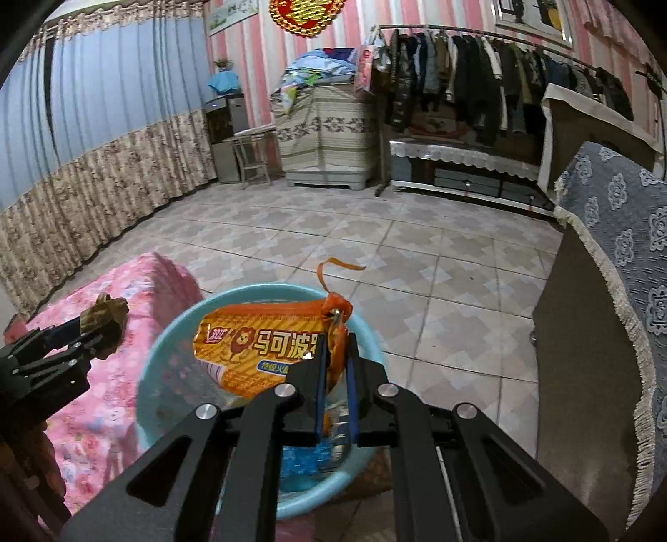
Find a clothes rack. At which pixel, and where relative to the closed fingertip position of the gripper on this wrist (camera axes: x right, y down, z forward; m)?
(480, 92), offset (0.880, -1.138, 0.952)

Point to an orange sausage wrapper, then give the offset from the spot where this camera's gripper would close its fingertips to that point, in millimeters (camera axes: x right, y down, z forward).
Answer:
[259,350], offset (-47, 10, 16)

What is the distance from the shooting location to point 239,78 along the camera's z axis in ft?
6.871

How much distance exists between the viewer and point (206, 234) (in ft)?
5.239

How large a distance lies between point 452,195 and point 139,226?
2.858 m

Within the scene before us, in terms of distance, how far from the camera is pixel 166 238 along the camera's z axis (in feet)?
5.447

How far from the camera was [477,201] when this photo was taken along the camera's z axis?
5.407 feet

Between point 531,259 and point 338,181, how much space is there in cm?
150.9

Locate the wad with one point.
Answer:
[104,313]

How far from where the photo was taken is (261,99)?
2190mm

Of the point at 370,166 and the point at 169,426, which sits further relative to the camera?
the point at 370,166

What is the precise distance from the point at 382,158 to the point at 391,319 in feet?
4.927

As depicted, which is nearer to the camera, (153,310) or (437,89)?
(153,310)

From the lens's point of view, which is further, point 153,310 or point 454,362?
point 454,362

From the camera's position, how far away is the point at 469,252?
3.847 ft

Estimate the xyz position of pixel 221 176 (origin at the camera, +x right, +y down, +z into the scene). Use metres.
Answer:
(-1.317, -1.127, 2.644)

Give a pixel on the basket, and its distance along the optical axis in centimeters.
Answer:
(167, 375), 22.3 centimeters

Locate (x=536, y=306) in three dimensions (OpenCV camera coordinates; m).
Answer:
(0.692, 0.113, 0.678)

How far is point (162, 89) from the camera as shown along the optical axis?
169.4cm

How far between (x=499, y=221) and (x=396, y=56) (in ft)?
4.250

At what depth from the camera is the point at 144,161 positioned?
188.8 cm
